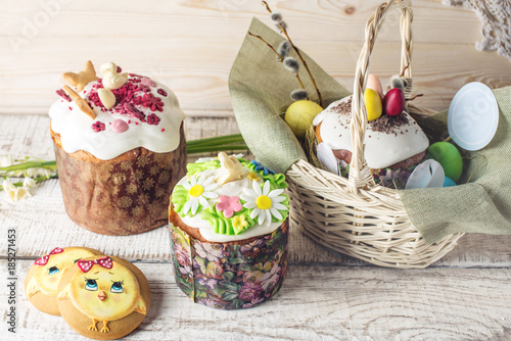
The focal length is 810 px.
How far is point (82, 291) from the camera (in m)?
0.777
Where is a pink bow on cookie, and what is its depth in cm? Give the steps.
Location: (92, 262)
Endpoints: (78, 265), (110, 261)
Apparent size = √((110 - 78)² + (265 - 261)²) = 32 px
Real size ≈ 3.3 cm
Depth = focal length × real size / apparent size = 810 × 3.3 / 32 = 83.5 cm
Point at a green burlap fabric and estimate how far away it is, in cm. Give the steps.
Location: (272, 98)
Endpoints: (262, 22), (280, 172)
Apparent size = √((280 - 262)² + (172 - 22)²) = 151 px
Real size ≈ 17.3 cm
Depth = focal length × real size / apparent size = 810 × 17.3 / 151 = 92.8 cm
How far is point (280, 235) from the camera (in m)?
0.794
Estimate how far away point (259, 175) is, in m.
0.825
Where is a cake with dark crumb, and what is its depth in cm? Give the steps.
Location: (117, 149)
Endpoints: (108, 63), (127, 233)
Apparent size = √((127 - 108)² + (233 - 63)²) = 171 px
Real size ≈ 18.2 cm
Depth = focal length × real size / apparent size = 810 × 18.2 / 171 = 86.2 cm
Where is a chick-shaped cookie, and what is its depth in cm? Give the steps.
Location: (51, 276)
Endpoints: (31, 302), (74, 247)
Apparent size = √((74 - 31)² + (302 - 247)²) = 70 px
Real size ≈ 7.0 cm
Depth = focal length × real size / apparent size = 810 × 7.0 / 70 = 81.0 cm
